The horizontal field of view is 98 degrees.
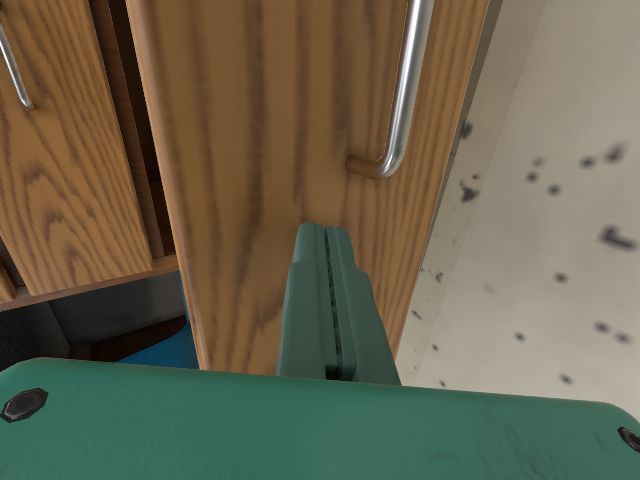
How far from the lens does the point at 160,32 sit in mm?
85

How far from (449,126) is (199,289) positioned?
172mm

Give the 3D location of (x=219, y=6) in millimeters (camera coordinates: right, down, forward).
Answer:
(-32, -75, 90)

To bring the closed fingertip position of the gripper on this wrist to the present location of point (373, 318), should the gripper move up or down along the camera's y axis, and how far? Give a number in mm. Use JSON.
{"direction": "down", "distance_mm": 30}

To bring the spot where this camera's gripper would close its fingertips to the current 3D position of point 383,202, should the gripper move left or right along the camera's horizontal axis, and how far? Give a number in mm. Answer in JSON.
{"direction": "right", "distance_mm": 40}

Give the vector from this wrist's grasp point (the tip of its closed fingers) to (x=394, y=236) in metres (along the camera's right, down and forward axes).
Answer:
(0.052, 0.005, 0.045)

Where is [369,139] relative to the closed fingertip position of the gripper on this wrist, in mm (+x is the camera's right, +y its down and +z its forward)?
(26, -45, -1)

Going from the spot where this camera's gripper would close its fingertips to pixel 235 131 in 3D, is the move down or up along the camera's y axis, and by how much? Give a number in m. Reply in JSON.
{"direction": "up", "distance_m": 0.035}

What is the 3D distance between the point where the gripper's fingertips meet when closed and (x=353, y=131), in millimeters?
50

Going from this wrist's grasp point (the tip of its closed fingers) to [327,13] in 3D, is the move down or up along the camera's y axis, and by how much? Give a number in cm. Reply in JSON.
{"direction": "up", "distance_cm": 8.1}

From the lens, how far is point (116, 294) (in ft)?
3.520

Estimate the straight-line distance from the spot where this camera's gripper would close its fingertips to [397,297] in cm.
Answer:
11.7

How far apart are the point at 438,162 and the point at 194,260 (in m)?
0.159

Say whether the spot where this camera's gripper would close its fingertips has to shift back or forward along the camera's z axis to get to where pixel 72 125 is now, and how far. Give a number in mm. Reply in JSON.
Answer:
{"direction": "forward", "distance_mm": 212}

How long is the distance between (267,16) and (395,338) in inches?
9.75

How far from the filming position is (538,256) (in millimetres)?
452

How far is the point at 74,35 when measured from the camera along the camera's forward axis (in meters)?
0.327

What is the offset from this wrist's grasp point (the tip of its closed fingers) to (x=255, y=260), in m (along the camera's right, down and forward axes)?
(-0.031, 0.017, -0.008)

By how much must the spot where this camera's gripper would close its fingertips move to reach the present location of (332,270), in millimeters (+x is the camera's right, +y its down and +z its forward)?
(5, 18, -50)

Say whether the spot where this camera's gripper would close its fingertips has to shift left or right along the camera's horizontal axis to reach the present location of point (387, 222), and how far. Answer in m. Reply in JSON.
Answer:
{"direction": "right", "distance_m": 0.044}
